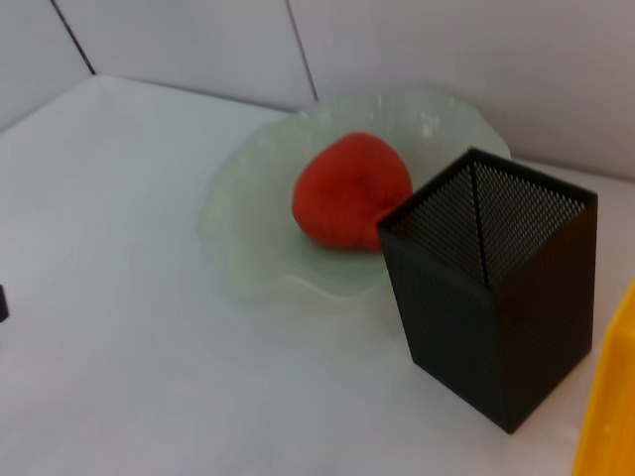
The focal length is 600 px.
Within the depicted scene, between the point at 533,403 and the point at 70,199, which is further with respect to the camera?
the point at 70,199

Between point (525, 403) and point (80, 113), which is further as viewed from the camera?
point (80, 113)

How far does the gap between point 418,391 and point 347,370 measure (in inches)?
1.83

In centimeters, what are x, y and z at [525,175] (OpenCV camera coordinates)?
(9.7, -3.1, 29.3)

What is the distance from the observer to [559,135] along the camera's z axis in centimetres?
43.4

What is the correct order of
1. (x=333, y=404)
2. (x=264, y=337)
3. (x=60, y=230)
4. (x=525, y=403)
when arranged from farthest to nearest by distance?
(x=60, y=230), (x=264, y=337), (x=333, y=404), (x=525, y=403)

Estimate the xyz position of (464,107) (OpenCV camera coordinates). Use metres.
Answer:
(0.105, -0.099, 0.452)

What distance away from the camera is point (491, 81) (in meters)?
0.441

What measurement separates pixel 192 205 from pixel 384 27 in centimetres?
22.9

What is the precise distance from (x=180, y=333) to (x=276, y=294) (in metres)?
0.074

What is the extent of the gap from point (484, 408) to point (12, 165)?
0.623 metres

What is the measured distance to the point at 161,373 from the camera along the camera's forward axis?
40.8 centimetres

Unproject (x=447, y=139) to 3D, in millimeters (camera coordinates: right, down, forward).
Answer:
(92, -75, 450)

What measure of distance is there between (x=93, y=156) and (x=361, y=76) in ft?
1.086

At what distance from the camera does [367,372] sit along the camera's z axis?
14.39 inches

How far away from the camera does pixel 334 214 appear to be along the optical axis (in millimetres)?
417

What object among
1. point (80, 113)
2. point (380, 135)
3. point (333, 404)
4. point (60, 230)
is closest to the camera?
point (333, 404)

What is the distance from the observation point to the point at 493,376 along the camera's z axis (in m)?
0.285

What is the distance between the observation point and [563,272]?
270 mm

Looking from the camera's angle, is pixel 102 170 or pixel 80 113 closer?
pixel 102 170

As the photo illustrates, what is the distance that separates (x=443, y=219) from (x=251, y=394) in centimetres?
16.3

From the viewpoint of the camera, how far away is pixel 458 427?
1.065ft

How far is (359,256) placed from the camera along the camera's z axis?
0.435 metres
